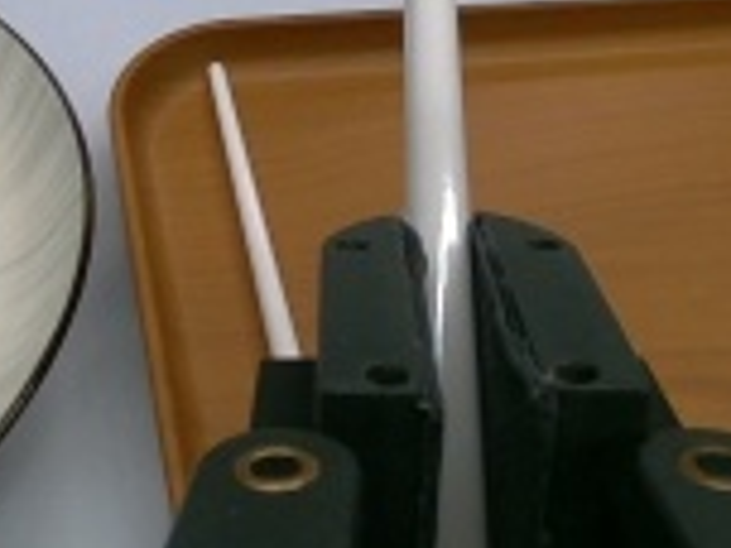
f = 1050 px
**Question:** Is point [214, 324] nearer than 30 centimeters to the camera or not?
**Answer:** yep

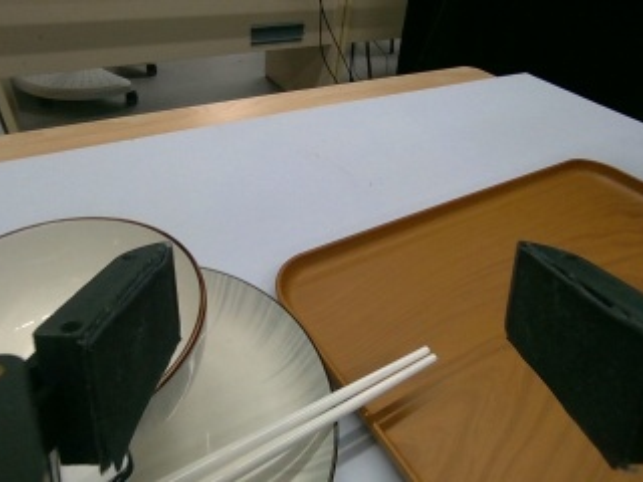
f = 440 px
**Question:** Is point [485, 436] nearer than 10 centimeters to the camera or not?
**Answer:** nope

